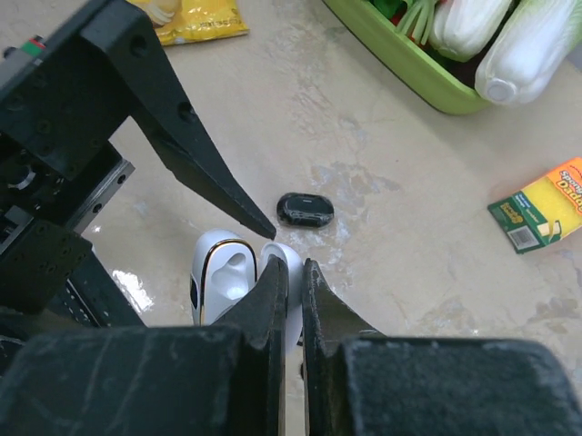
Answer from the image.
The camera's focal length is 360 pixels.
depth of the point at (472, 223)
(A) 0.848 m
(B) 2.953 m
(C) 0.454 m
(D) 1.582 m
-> (C) 0.454 m
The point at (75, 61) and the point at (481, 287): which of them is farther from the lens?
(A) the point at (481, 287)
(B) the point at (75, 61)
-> (A) the point at (481, 287)
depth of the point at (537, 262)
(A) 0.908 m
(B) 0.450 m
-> (B) 0.450 m
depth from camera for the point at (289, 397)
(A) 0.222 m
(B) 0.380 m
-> (B) 0.380 m
